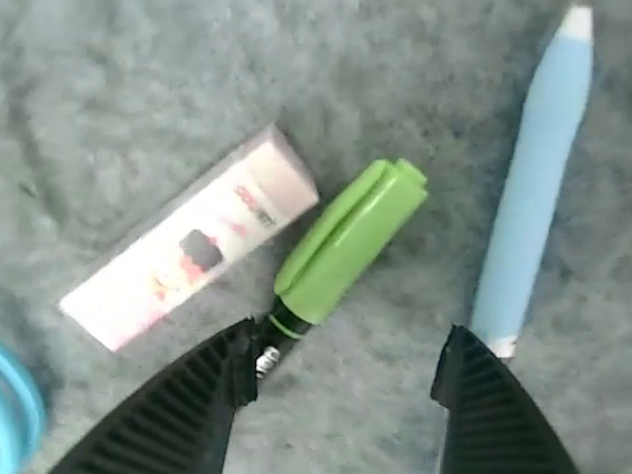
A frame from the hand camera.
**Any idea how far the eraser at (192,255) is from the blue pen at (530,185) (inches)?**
2.9 in

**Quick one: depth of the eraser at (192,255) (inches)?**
4.6 in

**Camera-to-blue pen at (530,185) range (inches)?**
4.5 in

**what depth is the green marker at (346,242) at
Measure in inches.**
4.6 in

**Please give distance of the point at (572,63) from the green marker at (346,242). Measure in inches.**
2.3 in

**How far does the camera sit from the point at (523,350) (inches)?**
5.2 in

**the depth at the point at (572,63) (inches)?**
4.3 in

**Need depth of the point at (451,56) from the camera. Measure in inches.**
4.5 in

